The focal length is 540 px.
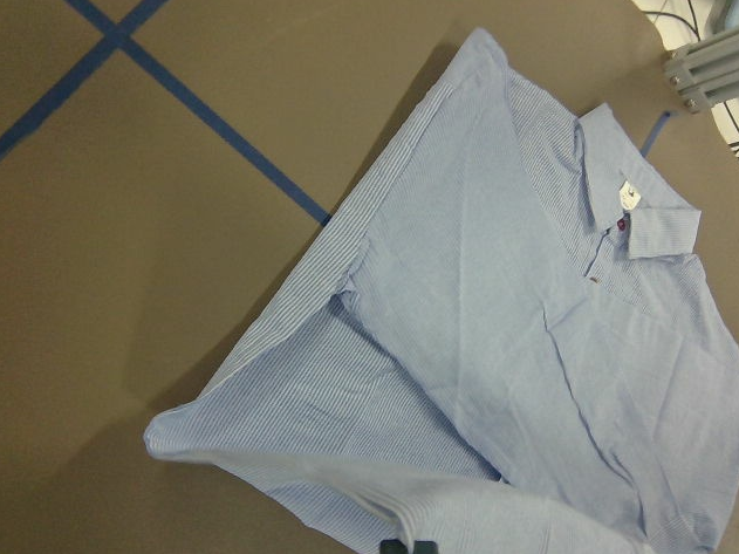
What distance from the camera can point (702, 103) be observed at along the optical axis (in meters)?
0.577

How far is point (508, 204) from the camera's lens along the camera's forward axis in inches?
18.18

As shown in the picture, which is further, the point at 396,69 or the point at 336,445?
the point at 396,69

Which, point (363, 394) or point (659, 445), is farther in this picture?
point (659, 445)

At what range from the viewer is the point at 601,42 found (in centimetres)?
53.6

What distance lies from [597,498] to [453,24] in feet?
1.420

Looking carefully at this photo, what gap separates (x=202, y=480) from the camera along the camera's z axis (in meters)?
0.337

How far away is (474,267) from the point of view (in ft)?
1.427

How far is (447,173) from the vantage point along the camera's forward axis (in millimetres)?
431

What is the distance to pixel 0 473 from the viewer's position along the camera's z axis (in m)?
0.289

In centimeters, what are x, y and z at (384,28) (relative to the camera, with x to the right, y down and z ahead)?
(1.2, -19.1, 42.1)

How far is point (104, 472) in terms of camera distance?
12.30 inches

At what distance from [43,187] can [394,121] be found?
243 mm

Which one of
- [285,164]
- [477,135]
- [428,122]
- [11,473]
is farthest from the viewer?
[477,135]

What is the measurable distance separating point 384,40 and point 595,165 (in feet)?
0.764

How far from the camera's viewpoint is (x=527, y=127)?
0.483 metres

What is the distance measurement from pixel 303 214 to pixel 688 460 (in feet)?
1.562

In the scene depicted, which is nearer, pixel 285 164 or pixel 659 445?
pixel 285 164

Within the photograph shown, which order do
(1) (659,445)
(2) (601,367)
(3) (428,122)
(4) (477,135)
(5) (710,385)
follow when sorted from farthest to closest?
1. (5) (710,385)
2. (1) (659,445)
3. (2) (601,367)
4. (4) (477,135)
5. (3) (428,122)

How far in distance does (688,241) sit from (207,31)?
1.626 ft

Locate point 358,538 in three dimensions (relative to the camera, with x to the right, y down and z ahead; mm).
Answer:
(-7, 168, 350)

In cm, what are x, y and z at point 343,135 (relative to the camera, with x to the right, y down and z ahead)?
(-1.9, -10.4, 39.9)

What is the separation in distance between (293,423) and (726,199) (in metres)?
0.560
